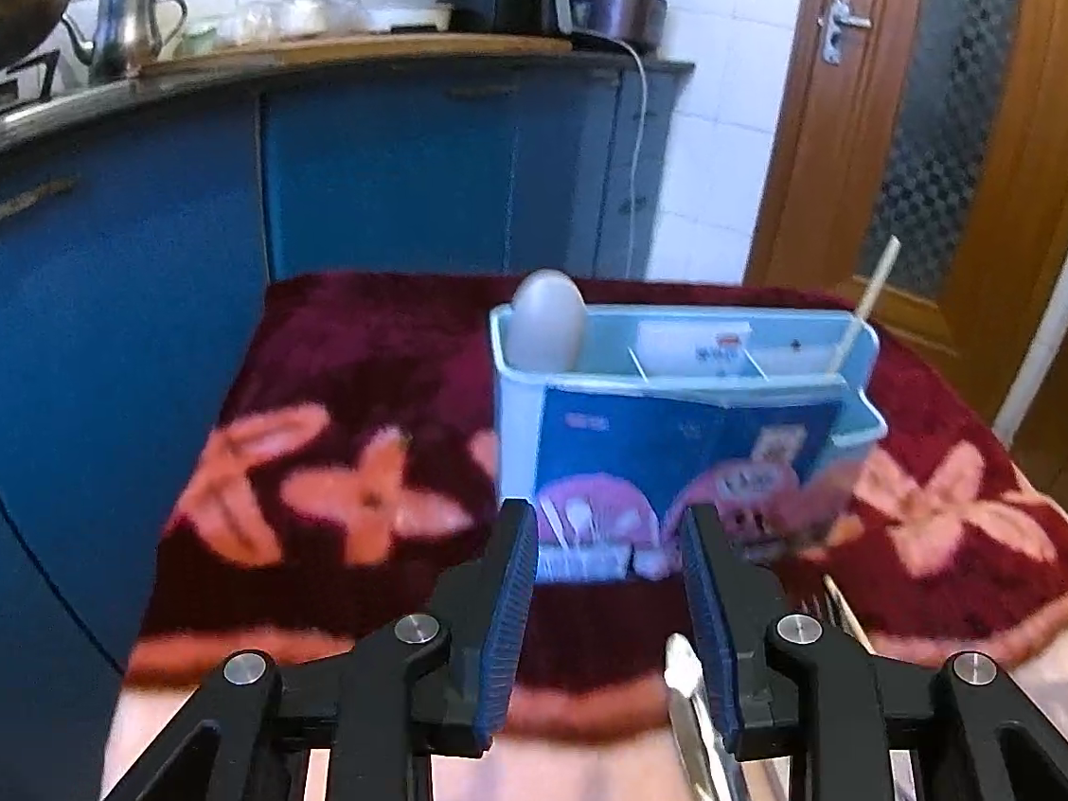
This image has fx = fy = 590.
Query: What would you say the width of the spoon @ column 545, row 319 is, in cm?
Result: About 2.6cm.
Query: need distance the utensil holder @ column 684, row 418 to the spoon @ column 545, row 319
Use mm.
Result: About 62mm.
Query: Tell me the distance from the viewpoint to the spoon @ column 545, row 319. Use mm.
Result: About 198mm.
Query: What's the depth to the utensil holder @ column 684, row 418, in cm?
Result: About 21.4cm.
